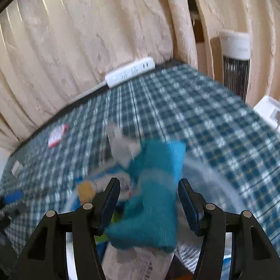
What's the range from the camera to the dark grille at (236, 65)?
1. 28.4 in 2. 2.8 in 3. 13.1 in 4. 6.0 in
3
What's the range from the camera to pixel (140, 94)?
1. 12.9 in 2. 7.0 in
1
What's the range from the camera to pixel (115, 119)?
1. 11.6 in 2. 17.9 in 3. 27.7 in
1
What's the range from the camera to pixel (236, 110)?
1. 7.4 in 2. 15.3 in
1
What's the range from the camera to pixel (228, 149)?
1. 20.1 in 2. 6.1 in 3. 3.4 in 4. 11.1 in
2
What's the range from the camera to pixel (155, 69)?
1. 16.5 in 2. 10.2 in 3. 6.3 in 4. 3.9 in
1
